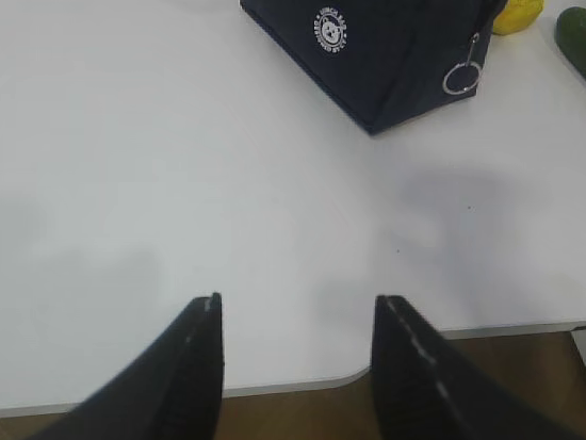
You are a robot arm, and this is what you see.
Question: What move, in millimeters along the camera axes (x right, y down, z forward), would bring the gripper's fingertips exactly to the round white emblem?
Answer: (28, -160, 272)

